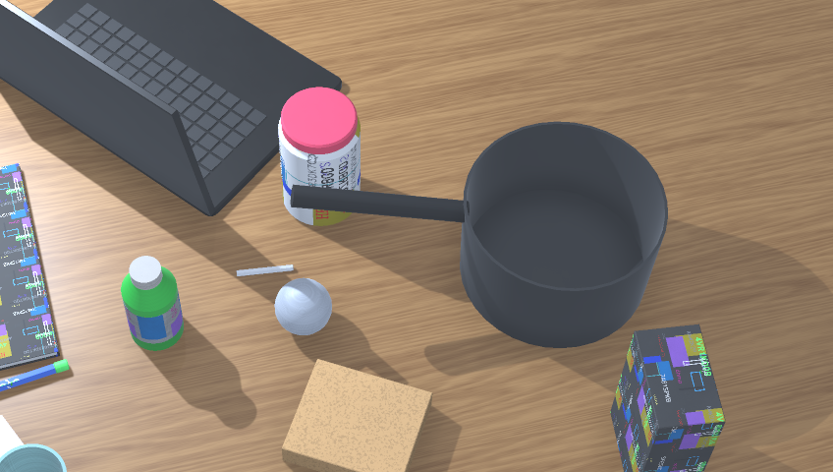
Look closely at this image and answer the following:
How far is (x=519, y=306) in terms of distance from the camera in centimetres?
152.9

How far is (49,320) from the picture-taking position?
1566mm

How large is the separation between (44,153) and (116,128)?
12.6 cm

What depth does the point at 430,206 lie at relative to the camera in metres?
1.524

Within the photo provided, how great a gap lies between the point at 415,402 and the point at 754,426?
33.4cm

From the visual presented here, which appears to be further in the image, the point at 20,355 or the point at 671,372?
the point at 20,355

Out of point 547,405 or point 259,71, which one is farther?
point 259,71

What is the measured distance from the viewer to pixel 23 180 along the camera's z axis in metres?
1.668

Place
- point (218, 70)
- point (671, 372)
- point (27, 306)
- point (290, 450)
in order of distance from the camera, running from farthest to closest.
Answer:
point (218, 70) → point (27, 306) → point (290, 450) → point (671, 372)

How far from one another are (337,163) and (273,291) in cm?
15.1

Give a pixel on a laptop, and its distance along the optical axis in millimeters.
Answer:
(177, 65), 1746 millimeters

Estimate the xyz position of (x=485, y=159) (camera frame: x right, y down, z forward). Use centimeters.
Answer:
(6.9, -7.6, 157.9)

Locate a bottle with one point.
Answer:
(152, 305)

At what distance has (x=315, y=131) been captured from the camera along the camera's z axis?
1543 mm

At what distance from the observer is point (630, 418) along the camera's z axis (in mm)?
1459

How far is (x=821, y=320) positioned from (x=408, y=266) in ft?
1.395

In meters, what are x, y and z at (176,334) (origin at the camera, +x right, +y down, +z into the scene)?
(-0.237, 0.097, 1.559)

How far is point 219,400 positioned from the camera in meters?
1.535

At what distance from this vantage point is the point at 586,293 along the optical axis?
1.489 metres
